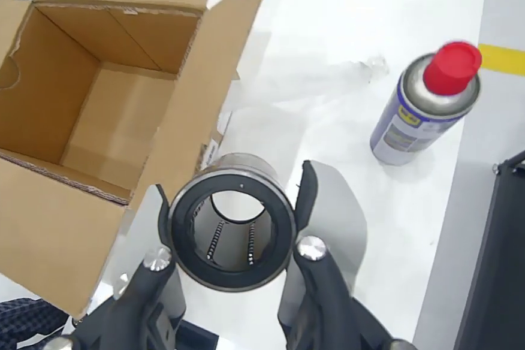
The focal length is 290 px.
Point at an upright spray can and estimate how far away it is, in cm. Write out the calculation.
Position in the image: (421, 116)
Edges: (401, 73), (449, 129)
Size in pixels = √((449 − 401)² + (129 − 73)²) = 74 px
Real size ≈ 6.7 cm
Depth = focal length × real size / size in pixels = 290 × 6.7 / 74 = 26.3 cm
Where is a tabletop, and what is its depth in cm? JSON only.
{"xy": [347, 15], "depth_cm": 43.9}
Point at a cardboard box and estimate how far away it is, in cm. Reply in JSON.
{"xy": [124, 103], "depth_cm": 51.5}
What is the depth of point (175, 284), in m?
0.090
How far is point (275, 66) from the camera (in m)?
0.455
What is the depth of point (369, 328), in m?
0.077
